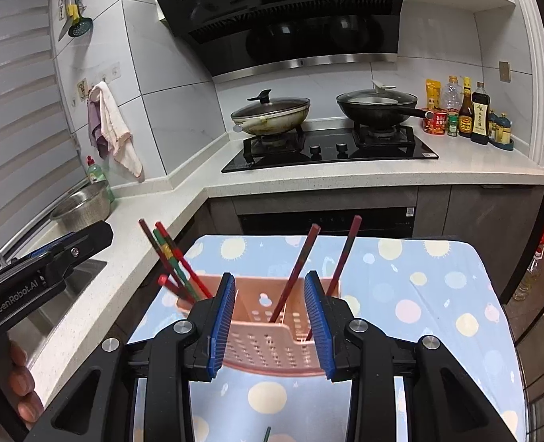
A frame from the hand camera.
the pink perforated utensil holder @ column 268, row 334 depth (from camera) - 237mm.
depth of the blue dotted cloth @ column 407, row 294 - 370mm.
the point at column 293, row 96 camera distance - 1092mm.
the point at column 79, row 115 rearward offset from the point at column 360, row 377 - 662mm.
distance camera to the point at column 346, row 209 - 735mm.
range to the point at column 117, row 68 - 593mm.
